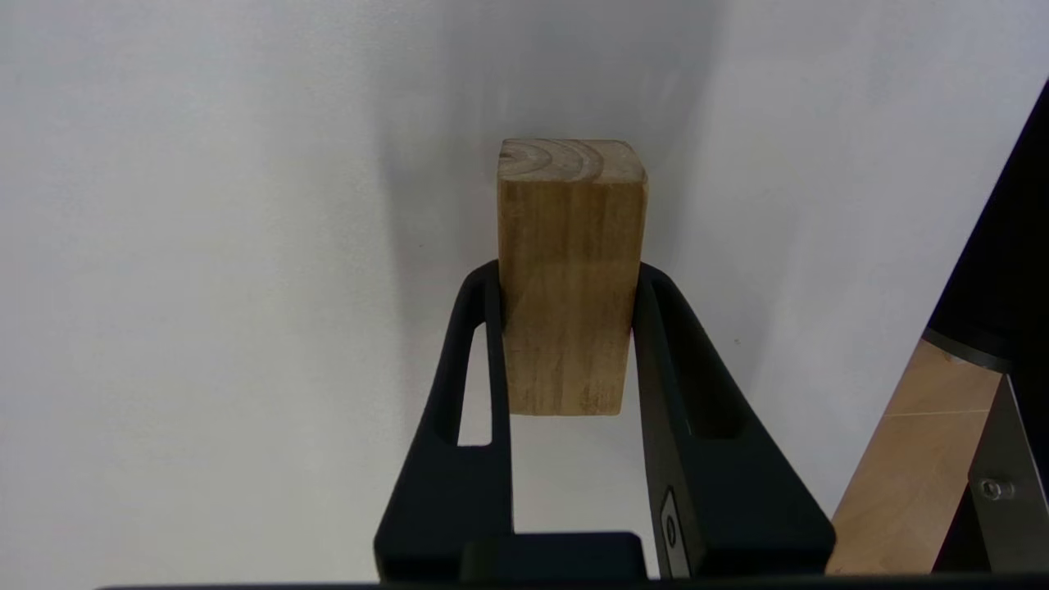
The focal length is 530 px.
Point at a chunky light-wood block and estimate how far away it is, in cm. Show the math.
Location: (574, 183)
Endpoints: (500, 277), (636, 277)
Size in the image = 636 − 500 = 136 px
True size ≈ 2.8 cm
Depth = focal length × true size ÷ size in the image = 530 × 2.8 ÷ 136 = 10.9 cm
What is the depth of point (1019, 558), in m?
0.231
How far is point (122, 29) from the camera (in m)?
0.108
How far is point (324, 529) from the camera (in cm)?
18.7
